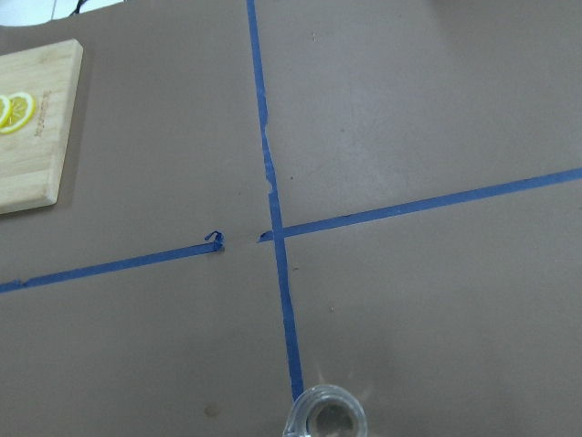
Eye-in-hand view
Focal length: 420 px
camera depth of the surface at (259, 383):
34.5 centimeters
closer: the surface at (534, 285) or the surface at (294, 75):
the surface at (534, 285)
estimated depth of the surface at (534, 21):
45.7 centimeters
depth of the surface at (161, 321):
38.3 centimeters
